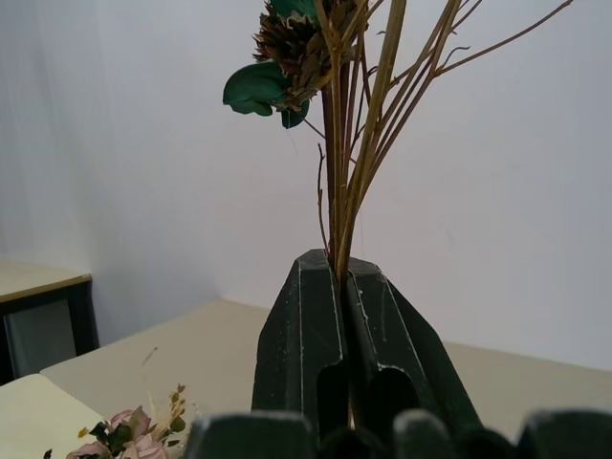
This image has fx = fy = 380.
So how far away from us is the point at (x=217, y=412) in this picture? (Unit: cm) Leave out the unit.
47

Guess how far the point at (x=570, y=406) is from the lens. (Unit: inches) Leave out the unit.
17

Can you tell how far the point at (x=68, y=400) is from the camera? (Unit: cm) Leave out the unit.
54

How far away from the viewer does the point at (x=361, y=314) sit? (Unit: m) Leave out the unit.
0.07

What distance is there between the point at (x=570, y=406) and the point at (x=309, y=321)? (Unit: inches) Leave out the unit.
21

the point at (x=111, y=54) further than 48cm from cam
Yep

